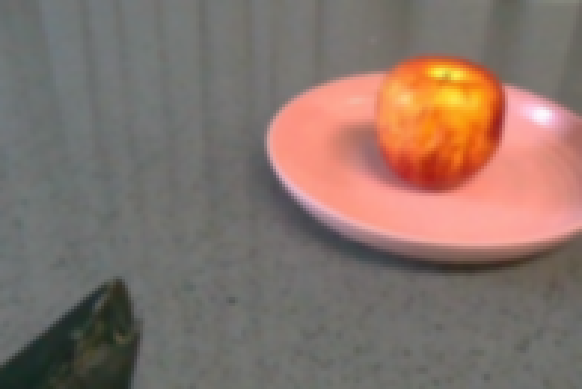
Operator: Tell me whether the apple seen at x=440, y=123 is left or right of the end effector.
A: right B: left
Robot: A
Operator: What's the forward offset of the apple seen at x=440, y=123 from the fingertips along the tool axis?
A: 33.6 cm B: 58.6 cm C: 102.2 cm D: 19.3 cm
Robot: D
